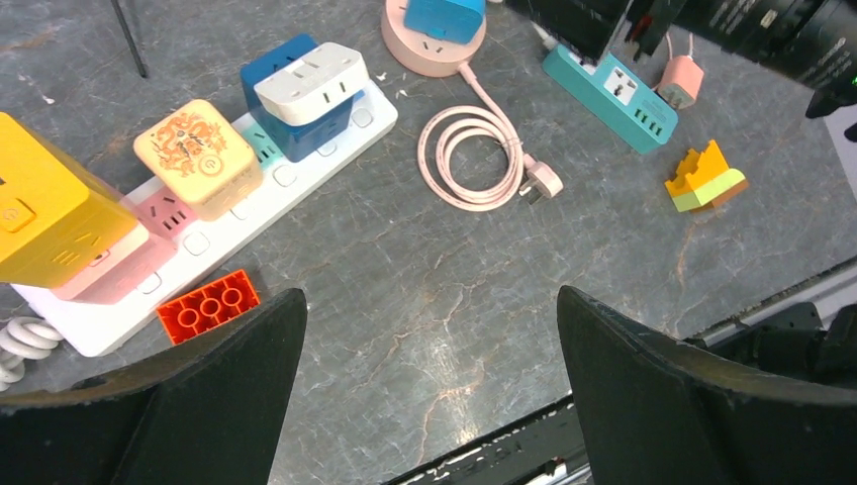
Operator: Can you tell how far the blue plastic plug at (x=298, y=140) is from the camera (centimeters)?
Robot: 31.5
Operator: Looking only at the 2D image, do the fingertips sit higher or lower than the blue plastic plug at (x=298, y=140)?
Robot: Lower
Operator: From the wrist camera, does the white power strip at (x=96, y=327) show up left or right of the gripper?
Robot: left
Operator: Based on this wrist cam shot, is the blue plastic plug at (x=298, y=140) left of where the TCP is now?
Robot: Yes
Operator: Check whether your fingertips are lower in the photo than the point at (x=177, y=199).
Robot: Yes
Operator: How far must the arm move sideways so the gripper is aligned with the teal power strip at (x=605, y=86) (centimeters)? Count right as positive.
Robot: 18.4
